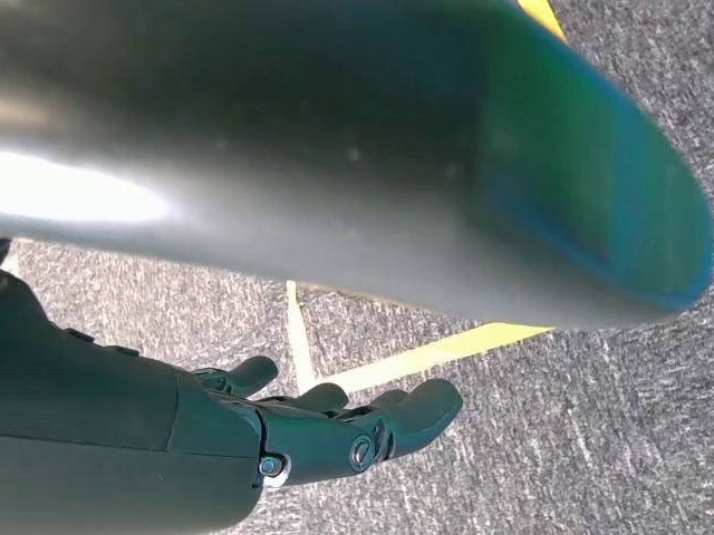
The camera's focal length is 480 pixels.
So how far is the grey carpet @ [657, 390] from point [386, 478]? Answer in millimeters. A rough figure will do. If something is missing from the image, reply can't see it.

173 mm

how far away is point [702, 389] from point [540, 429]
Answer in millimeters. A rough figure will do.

83 mm

